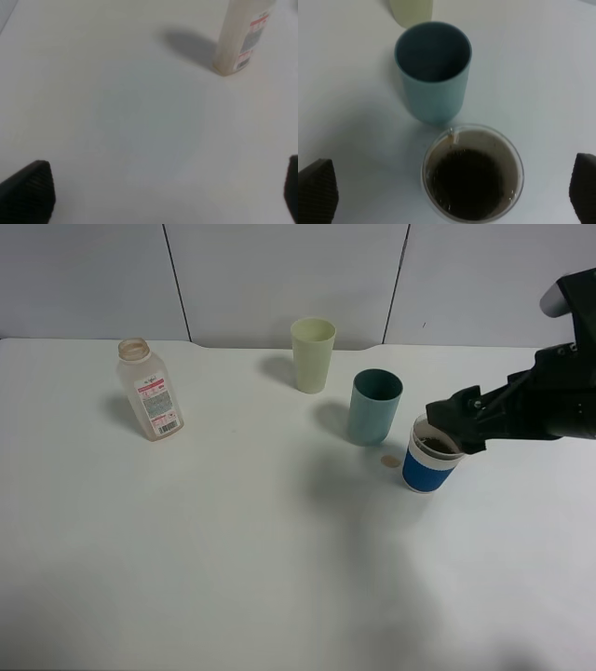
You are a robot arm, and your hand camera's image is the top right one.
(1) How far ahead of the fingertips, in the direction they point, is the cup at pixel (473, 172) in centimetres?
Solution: 11.4
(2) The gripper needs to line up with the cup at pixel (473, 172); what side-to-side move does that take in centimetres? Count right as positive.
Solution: 2.0
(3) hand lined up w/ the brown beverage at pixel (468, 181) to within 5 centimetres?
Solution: No
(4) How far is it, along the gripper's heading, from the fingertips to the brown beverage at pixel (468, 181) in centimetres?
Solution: 10.8
